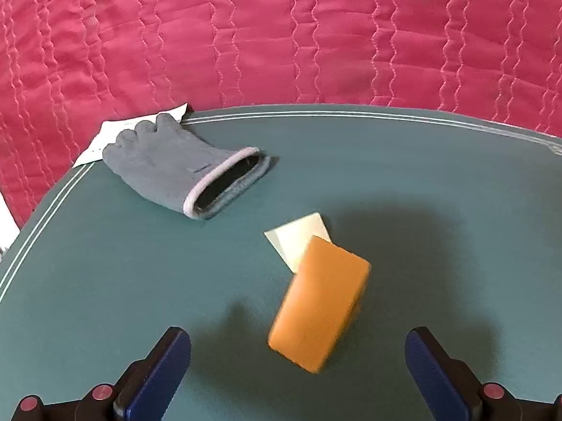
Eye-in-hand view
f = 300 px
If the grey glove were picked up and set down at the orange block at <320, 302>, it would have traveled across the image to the right.
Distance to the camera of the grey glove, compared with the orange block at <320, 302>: farther.
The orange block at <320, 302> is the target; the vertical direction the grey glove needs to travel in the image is down.
